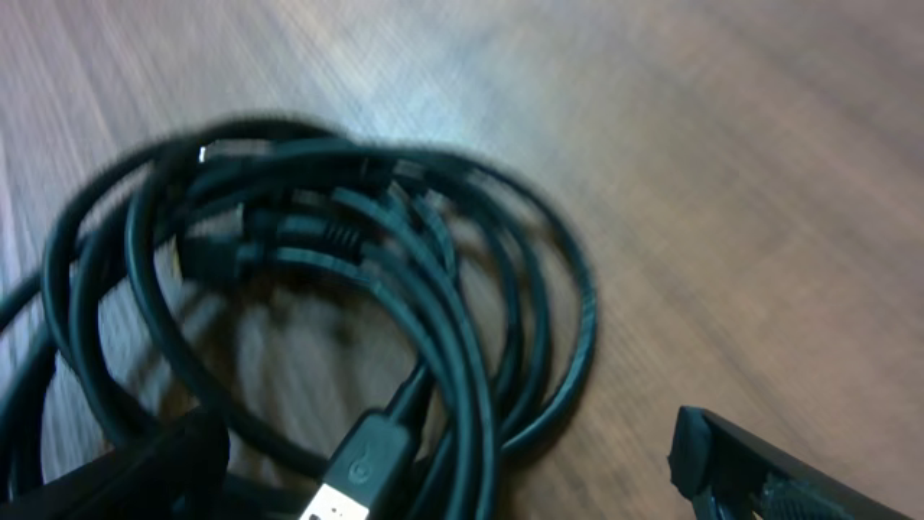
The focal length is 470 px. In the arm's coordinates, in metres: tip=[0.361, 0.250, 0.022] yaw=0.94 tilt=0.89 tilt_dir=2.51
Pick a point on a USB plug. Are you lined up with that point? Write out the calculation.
USB plug: at (367, 470)
Going straight down, the gripper lands at: (456, 436)
Offset right in the picture ≈ -0.018 m
Offset up in the picture ≈ -0.007 m
Picture right, in the arm's axes = (cos(yaw), sin(yaw)) = (cos(0.94), sin(0.94)) = (0.590, 0.808)
Picture up, in the arm's axes = (-sin(yaw), cos(yaw)) = (-0.808, 0.590)
Move = offset right × picture right + offset up × picture up = -0.018 × (0.590, 0.808) + (-0.007) × (-0.808, 0.590) = (-0.005, -0.019) m
Target = tip + move = (0.361, 0.250) + (-0.005, -0.019) = (0.356, 0.231) m
Length of the move = √((-0.005)² + (-0.019)²) = 0.01965 m
Lined up (within 0.02 m)? 0.01965 < 0.02, so yes
